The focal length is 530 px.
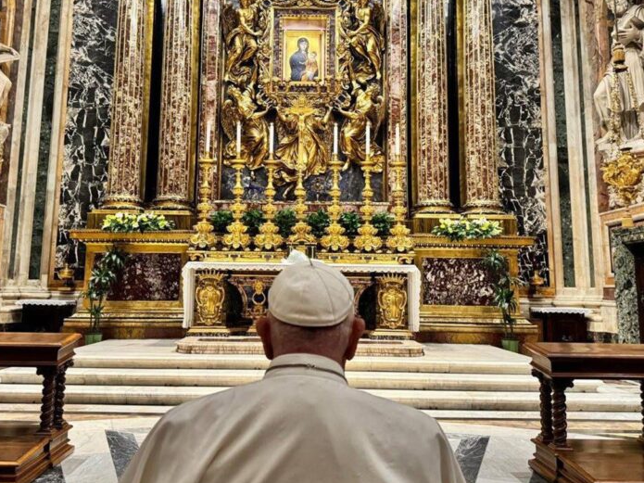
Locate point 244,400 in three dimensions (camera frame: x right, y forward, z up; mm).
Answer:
(-175, 1182, -356)

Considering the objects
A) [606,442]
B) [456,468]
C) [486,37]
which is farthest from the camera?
[486,37]

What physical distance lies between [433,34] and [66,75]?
715 centimetres

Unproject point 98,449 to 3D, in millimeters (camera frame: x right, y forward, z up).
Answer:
(-1680, 3937, -1559)

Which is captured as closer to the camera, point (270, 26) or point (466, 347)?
point (466, 347)

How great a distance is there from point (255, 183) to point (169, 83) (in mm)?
2471

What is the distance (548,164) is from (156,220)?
7298 mm

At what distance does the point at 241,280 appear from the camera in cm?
733

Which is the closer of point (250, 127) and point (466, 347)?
point (466, 347)

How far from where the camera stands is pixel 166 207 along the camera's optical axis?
31.6ft

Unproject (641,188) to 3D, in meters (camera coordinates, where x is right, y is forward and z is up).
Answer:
(4.97, 8.46, 0.83)

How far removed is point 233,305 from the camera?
831cm

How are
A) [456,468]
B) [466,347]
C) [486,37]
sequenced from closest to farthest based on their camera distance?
1. [456,468]
2. [466,347]
3. [486,37]

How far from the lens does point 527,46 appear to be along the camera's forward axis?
10503mm

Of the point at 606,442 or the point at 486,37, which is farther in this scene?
the point at 486,37

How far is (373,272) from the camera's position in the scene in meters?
7.40

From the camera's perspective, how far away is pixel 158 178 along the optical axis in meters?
9.85

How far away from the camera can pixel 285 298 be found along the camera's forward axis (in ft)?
4.30

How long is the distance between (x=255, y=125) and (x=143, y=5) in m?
3.08

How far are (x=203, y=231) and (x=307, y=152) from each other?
3418 millimetres

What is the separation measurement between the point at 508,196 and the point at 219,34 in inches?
253

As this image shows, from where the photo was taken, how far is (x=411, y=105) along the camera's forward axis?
10607 millimetres

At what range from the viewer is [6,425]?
12.6ft
